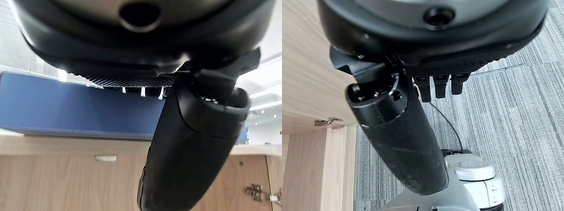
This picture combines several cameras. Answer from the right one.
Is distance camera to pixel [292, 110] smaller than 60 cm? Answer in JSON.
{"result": true}
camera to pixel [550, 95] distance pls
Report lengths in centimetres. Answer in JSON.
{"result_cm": 53.7}
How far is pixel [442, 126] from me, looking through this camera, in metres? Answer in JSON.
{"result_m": 0.605}
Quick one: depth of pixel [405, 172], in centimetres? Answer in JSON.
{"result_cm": 9.4}
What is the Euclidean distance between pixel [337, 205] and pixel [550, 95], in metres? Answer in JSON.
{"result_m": 0.957}
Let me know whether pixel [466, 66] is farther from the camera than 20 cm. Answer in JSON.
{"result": false}
